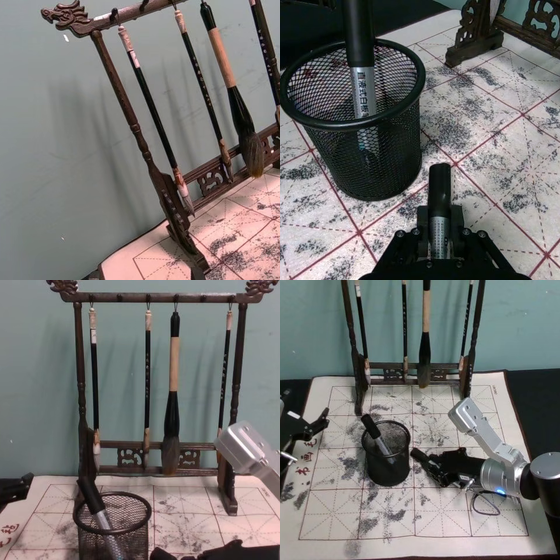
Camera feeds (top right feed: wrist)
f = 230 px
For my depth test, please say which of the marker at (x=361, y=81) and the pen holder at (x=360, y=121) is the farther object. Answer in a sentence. Of the marker at (x=361, y=81) and the pen holder at (x=360, y=121), the one sitting further away is the marker.
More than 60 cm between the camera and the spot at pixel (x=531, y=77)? no
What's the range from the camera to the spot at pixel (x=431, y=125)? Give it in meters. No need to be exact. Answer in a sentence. From the viewpoint of this photo, the spot at pixel (x=431, y=125) is 0.24 m away.
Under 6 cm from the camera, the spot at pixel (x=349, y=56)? no
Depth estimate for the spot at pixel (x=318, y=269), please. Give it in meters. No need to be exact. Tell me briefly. The depth of the spot at pixel (x=318, y=269) is 0.16 m.
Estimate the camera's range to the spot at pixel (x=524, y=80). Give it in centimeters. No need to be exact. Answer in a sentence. The camera sees the spot at pixel (x=524, y=80) at a depth of 29 cm.
